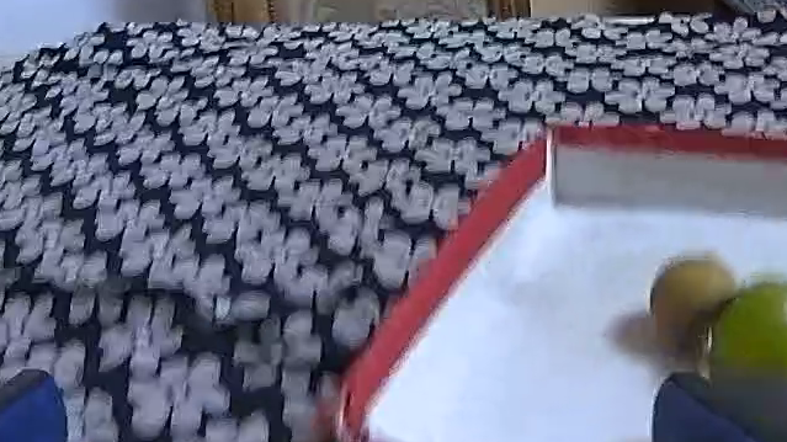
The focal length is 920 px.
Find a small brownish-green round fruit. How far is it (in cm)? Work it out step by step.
Pixel: (694, 286)
Edge pixels: (657, 337), (715, 257)
Apparent size = √((715 − 657)² + (337 − 257)²) = 99 px
Actual size ≈ 3.2 cm
Depth = focal length × actual size ÷ apparent size = 920 × 3.2 ÷ 99 = 29.7 cm
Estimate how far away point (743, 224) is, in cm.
34.0
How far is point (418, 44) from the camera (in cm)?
63.3
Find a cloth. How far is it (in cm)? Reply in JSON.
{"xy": [174, 219], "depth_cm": 43.2}
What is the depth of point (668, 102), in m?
0.481
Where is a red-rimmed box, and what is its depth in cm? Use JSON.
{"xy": [501, 392], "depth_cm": 27.7}
